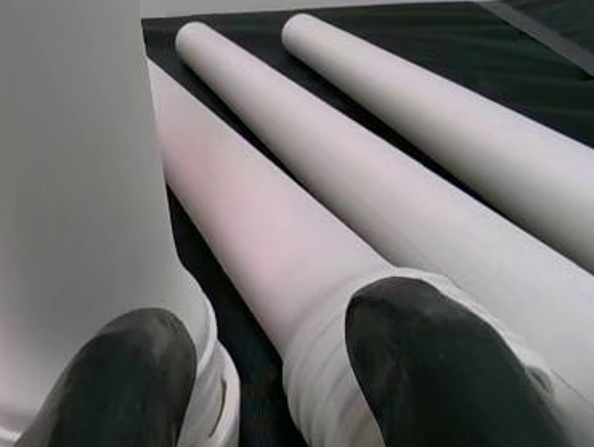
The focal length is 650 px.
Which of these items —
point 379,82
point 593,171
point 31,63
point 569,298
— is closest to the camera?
point 31,63

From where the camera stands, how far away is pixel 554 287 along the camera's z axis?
6.19 inches

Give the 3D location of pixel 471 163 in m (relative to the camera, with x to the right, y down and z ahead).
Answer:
(0.066, -0.023, 0.262)

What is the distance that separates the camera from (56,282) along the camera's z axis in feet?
0.278

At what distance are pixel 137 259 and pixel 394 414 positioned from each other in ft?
0.139

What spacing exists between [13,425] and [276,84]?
226 mm

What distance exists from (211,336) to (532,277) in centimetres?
8.5

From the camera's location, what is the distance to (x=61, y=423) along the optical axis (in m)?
0.063

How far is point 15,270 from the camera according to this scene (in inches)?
3.24

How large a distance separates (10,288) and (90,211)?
0.051 ft

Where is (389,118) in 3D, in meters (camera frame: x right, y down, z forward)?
(0.040, -0.047, 0.302)

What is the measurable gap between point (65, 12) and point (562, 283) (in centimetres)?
12.6

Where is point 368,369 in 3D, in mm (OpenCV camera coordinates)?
(10, 21, 93)

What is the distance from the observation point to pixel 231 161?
217 millimetres

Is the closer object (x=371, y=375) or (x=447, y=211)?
(x=371, y=375)

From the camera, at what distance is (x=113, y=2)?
0.081 meters

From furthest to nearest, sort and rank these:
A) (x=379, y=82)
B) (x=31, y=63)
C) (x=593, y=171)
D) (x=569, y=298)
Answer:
(x=379, y=82) → (x=593, y=171) → (x=569, y=298) → (x=31, y=63)

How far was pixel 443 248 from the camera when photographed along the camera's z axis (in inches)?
7.18

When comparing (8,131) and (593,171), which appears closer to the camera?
(8,131)

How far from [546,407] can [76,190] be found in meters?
0.059

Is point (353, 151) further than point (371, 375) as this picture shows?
Yes

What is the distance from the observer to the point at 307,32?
391mm

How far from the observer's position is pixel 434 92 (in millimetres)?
280
